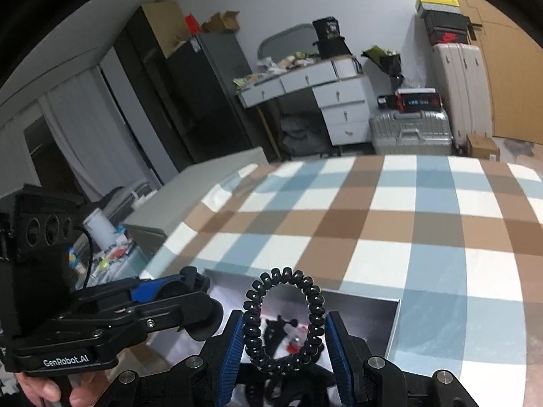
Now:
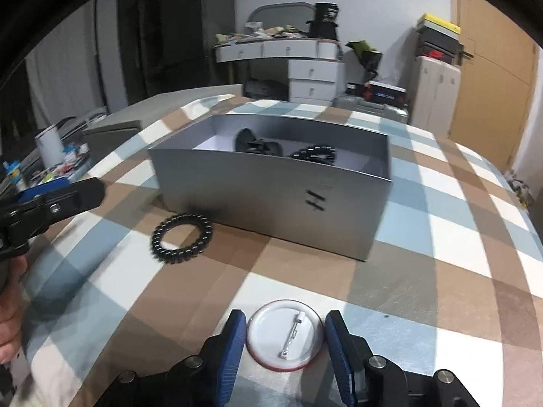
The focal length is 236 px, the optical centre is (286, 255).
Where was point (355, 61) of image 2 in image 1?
[376, 70]
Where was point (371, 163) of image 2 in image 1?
[383, 326]
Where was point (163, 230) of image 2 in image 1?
hidden
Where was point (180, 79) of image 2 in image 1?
[215, 131]
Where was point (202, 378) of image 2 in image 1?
on the gripper
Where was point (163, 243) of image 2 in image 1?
out of view
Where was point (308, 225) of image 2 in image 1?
out of view
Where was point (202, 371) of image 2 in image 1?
on the gripper
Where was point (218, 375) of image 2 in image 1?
on the gripper
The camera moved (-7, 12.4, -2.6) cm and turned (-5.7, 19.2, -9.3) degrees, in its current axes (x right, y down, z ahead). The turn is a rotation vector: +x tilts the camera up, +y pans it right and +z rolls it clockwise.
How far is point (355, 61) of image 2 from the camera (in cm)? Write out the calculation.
Match in image 1: (376, 70)
Lens distortion: too large to triangulate
Estimated depth ≈ 132.7 cm
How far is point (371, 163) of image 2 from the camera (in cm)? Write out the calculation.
Match in image 1: (383, 326)
Lens distortion: too large to triangulate
Estimated depth ≈ 19.2 cm
